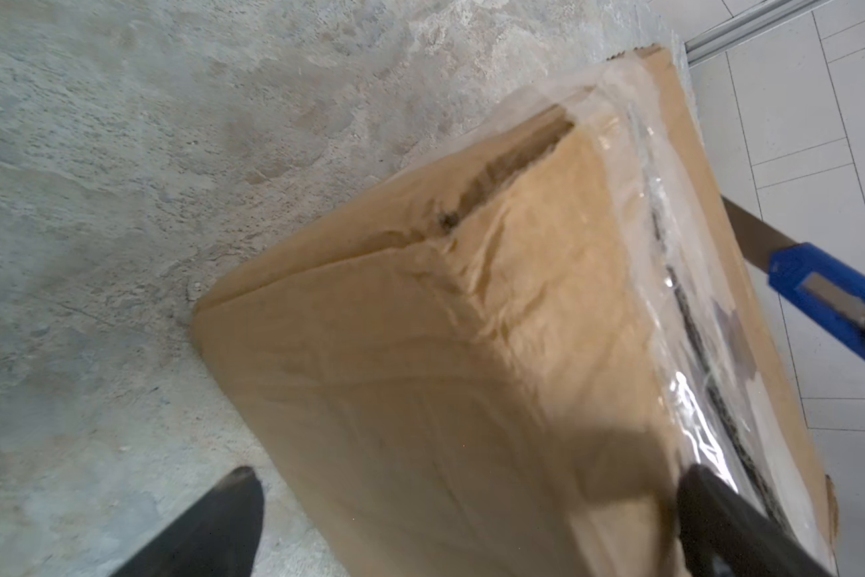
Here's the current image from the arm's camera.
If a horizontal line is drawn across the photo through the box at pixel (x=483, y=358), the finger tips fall below it.
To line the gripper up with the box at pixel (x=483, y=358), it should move 3mm to the right and 41mm up.
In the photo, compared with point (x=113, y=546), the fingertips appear higher.
